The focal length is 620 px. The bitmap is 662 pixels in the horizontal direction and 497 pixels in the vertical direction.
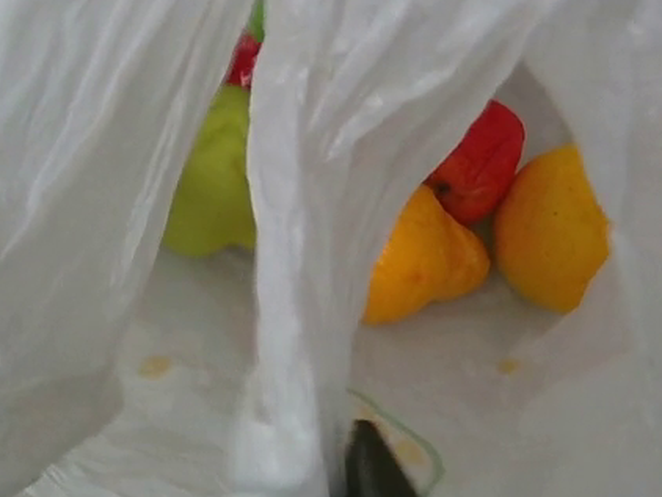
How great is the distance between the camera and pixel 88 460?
25.1cm

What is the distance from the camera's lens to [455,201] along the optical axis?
11.06 inches

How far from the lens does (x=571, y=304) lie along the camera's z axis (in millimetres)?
285

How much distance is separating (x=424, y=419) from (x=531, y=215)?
0.347 feet

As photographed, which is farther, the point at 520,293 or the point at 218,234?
the point at 520,293

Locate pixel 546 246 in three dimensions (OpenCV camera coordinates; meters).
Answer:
(0.093, -0.001, 0.268)

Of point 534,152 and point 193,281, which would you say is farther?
point 534,152

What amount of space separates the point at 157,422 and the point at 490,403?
0.154 metres

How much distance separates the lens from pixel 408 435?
28.5 centimetres

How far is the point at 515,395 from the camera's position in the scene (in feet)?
0.986

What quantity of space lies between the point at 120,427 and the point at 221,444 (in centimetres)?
4.3

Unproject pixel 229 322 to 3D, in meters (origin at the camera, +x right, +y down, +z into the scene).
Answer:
(-0.046, 0.034, 0.281)

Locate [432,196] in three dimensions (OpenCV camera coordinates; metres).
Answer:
(0.043, -0.022, 0.263)

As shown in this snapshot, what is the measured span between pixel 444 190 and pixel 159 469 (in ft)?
0.566

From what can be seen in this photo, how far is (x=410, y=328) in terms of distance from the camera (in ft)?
0.990

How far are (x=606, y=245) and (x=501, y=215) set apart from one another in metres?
0.047

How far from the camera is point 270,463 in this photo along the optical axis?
78mm

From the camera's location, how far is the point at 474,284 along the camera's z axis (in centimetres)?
29.0

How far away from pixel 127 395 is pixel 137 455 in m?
0.025

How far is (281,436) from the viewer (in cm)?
8.4

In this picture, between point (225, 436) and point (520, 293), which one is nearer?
point (225, 436)
